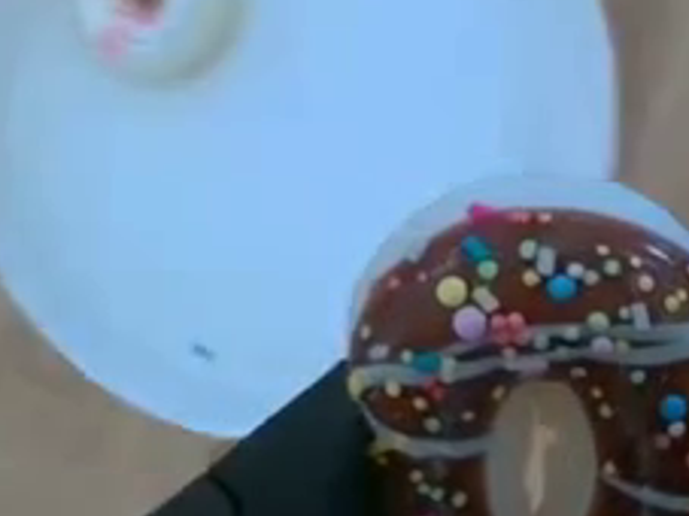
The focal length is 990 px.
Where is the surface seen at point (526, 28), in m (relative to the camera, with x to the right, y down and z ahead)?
(0.055, -0.069, 0.287)

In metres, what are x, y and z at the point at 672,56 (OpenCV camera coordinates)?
(0.103, -0.063, 0.296)

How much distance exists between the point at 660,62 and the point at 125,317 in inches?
7.25

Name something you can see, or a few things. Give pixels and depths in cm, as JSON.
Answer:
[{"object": "tiny brown sprinkled donut", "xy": [538, 444], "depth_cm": 8.7}]

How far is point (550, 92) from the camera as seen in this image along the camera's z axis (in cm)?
28.6

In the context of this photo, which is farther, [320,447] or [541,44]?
[541,44]

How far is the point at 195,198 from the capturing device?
311 mm

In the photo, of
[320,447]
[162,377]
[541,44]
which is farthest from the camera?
[162,377]

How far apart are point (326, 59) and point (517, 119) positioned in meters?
0.062

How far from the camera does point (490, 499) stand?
88 millimetres

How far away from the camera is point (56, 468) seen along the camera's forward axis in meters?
0.343

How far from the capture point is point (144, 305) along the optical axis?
31.3 cm

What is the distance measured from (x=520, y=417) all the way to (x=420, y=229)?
0.79 inches

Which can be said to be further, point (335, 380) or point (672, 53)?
point (672, 53)

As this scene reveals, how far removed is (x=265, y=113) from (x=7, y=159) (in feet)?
0.264

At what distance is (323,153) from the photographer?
304mm

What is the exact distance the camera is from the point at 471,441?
0.087 m

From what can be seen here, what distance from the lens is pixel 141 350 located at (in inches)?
12.30
